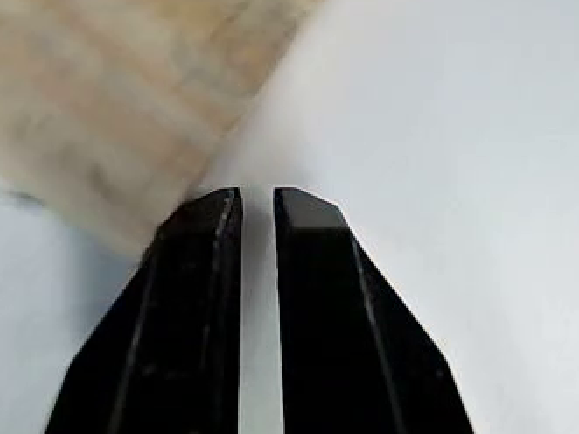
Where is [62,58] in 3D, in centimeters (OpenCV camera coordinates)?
(-3.8, -2.6, 8.5)

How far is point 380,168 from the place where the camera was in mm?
103

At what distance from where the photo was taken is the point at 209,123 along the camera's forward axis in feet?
0.30

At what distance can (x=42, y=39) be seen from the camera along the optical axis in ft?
0.28

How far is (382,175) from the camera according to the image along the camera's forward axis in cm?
10.3

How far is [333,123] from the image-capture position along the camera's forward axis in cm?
10.0

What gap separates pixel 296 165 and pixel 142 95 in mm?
30

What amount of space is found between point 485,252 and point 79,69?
0.08 m

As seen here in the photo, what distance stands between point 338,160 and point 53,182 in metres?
0.05

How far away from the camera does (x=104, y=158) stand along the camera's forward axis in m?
0.08

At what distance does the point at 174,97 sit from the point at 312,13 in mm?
32

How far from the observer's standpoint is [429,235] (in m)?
0.11

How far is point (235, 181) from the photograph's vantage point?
9.5 cm

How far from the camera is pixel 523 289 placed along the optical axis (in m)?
0.11

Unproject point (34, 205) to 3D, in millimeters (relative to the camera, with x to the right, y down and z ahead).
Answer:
(-44, -2, 89)

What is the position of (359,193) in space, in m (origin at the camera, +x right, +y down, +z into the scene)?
(0.013, -0.005, 0.102)

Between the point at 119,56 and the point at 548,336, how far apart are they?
9.6 centimetres

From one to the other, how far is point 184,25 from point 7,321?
0.06m
